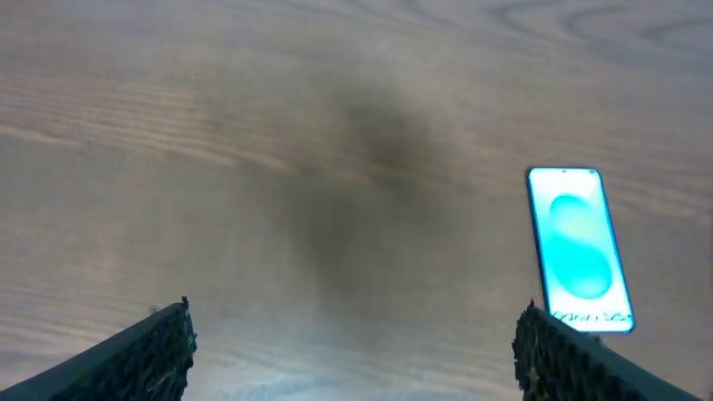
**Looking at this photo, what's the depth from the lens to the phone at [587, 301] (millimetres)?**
322

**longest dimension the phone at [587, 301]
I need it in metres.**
0.157

